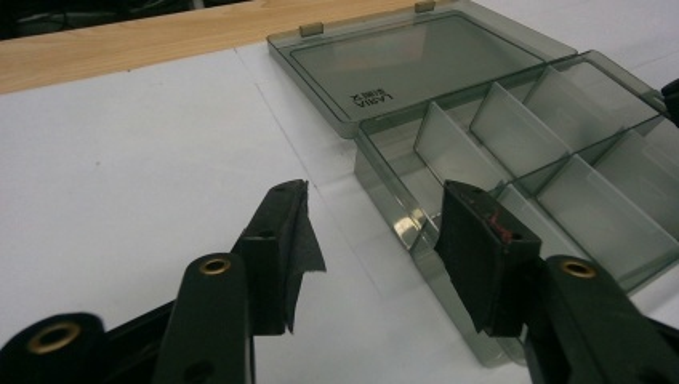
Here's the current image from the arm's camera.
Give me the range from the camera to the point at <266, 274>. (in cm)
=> Depth: 7.4 centimeters.
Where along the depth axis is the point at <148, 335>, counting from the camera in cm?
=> 6.3 centimeters from the camera.
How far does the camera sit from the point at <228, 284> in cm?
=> Approximately 6.4 centimeters.
